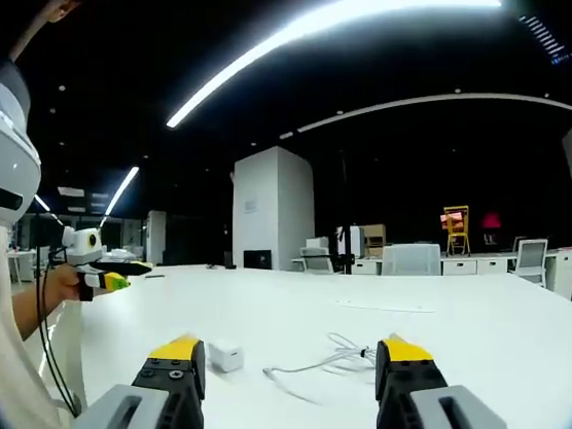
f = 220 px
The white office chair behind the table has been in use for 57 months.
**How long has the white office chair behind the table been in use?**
57 months

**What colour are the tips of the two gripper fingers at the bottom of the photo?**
yellow

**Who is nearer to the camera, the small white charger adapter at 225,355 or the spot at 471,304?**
Going with the small white charger adapter at 225,355.

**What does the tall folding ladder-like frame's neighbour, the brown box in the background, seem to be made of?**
cardboard

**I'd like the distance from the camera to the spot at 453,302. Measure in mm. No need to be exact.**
Looks like 419 mm.

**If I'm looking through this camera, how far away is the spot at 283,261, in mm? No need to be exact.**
Roughly 3087 mm from the viewpoint.

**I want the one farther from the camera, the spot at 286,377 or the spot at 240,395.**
The spot at 286,377, it's more distant.

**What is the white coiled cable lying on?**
a white table

